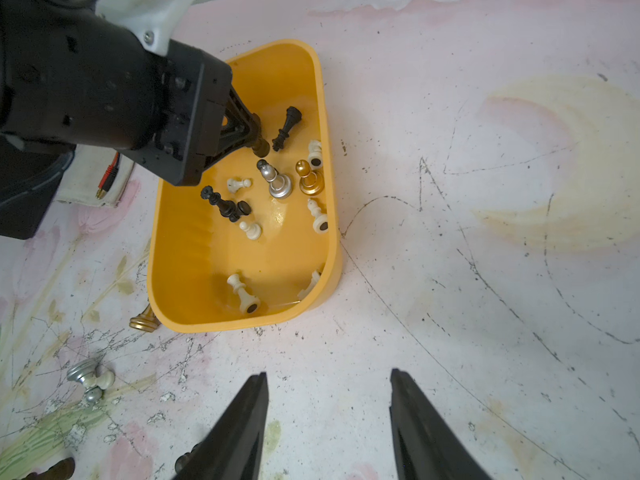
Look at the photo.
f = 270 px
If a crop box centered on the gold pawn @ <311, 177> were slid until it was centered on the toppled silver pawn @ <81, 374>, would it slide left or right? Left.
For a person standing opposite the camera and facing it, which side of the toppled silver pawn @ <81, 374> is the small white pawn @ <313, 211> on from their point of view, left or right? Left.
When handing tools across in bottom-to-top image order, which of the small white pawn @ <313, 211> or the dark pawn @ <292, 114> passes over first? The small white pawn.
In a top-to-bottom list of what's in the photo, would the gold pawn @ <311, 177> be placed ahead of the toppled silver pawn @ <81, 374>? Yes.
